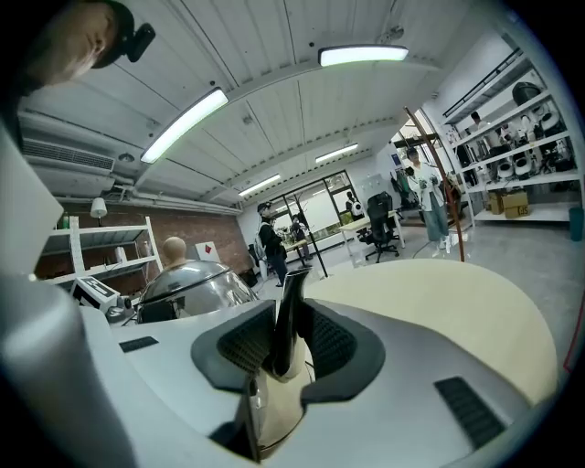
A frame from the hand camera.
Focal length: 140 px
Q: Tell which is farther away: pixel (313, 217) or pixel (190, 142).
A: Pixel (313, 217)
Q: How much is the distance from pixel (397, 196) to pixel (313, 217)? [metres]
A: 3.17 m
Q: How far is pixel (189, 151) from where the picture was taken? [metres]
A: 1.78 m
